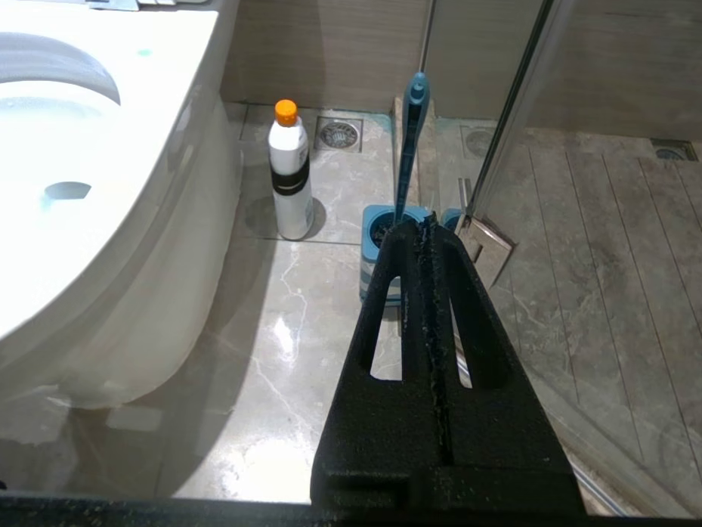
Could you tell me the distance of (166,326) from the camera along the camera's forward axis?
689 millimetres

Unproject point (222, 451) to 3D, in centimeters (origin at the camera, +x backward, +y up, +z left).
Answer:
(-66.6, -25.4, 17.4)

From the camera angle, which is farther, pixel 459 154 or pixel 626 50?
pixel 459 154

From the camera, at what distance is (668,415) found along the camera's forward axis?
0.653 meters

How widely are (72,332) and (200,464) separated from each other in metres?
0.322

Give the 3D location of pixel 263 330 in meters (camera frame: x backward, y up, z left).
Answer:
(-0.756, -0.102, 0.134)

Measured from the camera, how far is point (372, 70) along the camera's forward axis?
0.911 metres

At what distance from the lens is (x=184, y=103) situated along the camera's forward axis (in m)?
0.473

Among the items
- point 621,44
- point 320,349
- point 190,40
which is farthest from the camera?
point 320,349

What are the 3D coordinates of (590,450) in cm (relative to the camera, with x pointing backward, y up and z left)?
(-63.7, -25.1, -32.3)

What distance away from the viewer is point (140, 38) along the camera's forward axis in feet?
1.756

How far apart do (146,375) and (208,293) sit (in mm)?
160

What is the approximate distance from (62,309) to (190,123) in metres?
0.214

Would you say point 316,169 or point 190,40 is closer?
point 190,40

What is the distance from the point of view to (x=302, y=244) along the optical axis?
839mm

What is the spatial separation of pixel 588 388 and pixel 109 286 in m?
0.623

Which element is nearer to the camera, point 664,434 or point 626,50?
point 626,50

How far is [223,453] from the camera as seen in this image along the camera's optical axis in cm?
66.5

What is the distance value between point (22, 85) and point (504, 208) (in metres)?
0.576

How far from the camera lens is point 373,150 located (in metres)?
0.943

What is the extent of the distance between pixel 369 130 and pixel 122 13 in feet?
1.645

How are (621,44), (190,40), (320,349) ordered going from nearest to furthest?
(621,44), (190,40), (320,349)

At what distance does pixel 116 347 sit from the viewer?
1.929ft
